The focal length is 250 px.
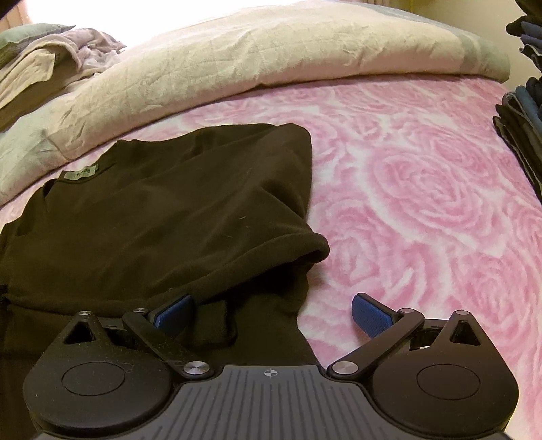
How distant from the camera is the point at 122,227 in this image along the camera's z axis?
0.18 metres

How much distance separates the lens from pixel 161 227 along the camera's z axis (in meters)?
0.17

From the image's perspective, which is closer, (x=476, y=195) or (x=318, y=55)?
(x=476, y=195)

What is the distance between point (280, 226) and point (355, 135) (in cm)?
17.3

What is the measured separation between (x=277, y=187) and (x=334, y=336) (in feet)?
0.32

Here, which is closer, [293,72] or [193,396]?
[193,396]

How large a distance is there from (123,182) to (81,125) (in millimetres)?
184

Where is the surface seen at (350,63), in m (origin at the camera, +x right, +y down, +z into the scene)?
(0.115, -0.267, 0.303)

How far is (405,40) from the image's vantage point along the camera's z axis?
0.29 meters

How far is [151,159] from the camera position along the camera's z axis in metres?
0.25

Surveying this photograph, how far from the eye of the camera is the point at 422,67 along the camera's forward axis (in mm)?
332

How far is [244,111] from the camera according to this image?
0.975ft

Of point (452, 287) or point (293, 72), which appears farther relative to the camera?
point (293, 72)

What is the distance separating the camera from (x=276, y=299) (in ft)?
0.45

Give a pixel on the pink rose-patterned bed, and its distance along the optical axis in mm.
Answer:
(423, 190), 197 mm

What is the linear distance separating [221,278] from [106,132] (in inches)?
13.56

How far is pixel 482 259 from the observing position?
0.15 m

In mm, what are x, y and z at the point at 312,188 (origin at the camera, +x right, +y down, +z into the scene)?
(32, -43, 208)
